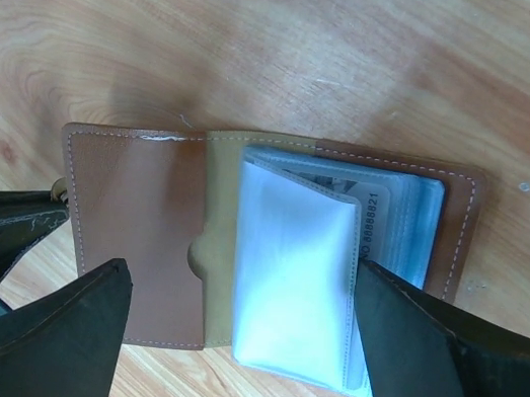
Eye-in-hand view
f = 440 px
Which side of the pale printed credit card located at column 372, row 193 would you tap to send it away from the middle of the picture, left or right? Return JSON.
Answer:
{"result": "left"}
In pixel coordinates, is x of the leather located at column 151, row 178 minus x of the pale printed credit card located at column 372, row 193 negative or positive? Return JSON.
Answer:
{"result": "negative"}
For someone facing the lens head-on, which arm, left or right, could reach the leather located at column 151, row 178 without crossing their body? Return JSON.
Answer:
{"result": "right"}
